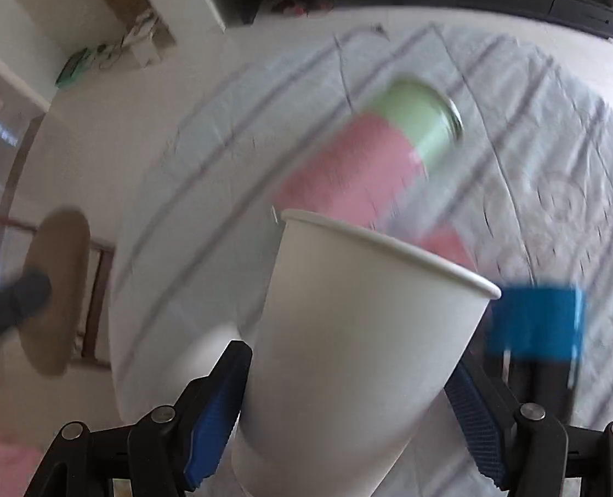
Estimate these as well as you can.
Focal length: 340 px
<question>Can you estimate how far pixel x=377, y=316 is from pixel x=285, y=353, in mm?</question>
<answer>25</answer>
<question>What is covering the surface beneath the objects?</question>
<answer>A pale, creased cloth or sheet with stripes</answer>
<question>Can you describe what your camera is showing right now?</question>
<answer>My gripper is holding a plain white cup above a table with a light striped cover, where a blurry pink and green cylinder and a blue and black object are also lying.</answer>
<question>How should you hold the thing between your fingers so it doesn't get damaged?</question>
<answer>Gently, without crushing its sides</answer>
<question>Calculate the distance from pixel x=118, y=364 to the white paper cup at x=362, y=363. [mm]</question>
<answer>269</answer>
